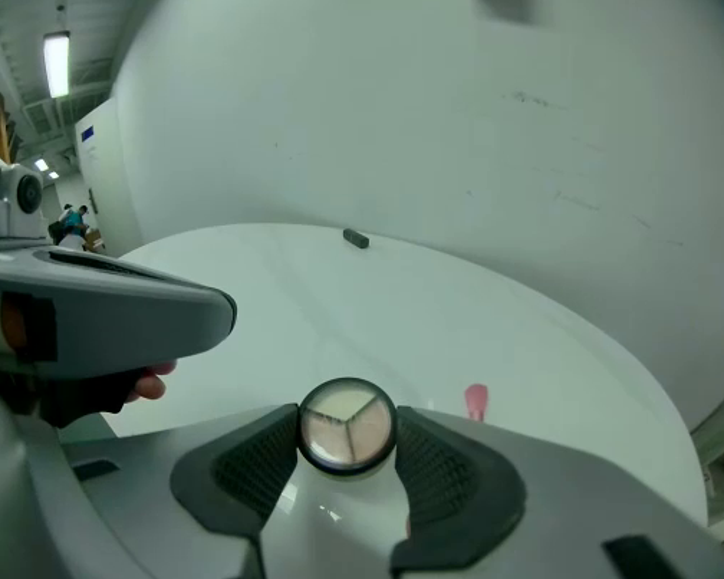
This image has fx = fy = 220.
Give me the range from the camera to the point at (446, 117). 33.4cm
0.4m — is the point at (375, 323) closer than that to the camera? yep
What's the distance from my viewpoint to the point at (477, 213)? 38.8cm
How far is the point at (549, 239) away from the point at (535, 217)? 5.0cm
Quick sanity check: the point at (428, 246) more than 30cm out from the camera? yep
